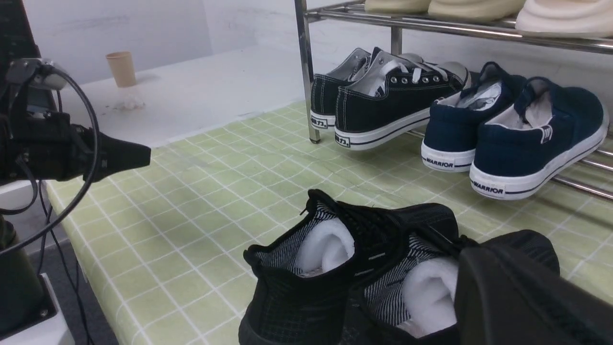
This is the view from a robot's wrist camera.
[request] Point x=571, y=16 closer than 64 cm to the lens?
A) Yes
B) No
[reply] A
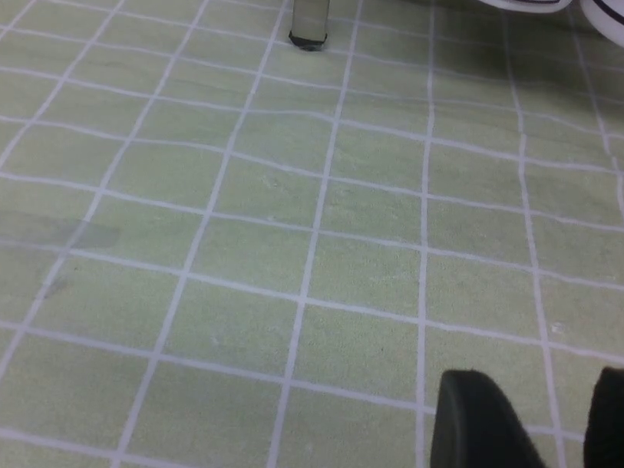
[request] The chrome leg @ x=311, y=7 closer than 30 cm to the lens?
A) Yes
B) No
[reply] B
